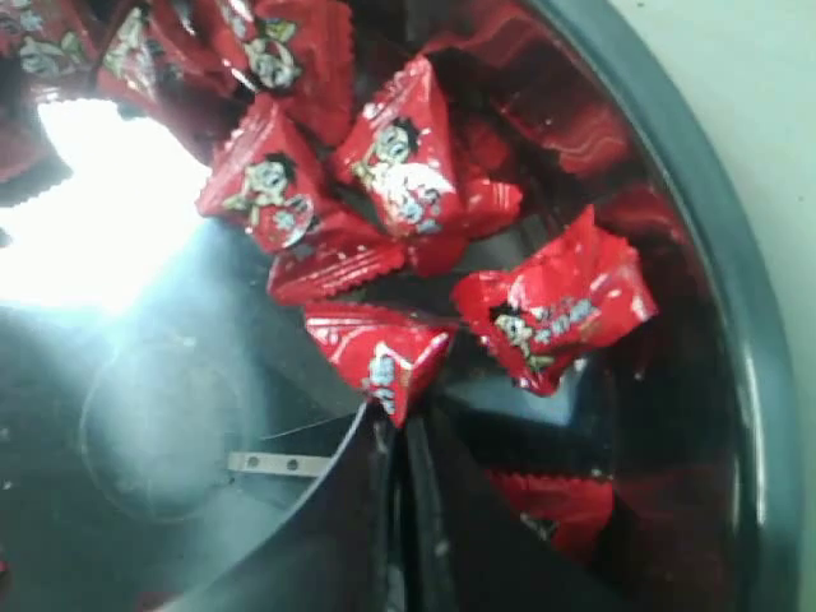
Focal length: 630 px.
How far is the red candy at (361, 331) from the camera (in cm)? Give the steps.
Actual size ≈ 2.4 cm
Edges: (320, 303), (432, 380)
Size in the image = √((432 - 320)² + (380 - 303)²) = 136 px
Depth = focal length · actual size / size in the image = 630 · 2.4 / 136 = 11.1 cm
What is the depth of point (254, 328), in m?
0.14
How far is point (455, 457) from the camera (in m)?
0.09
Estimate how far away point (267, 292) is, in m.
0.14
